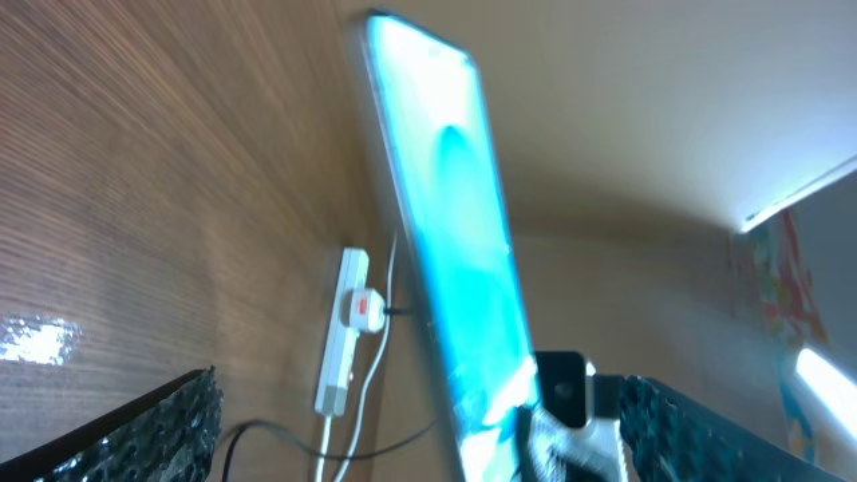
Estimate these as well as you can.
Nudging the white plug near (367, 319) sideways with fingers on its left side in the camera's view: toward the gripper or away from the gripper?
Toward the gripper
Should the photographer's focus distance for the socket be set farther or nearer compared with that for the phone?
Farther
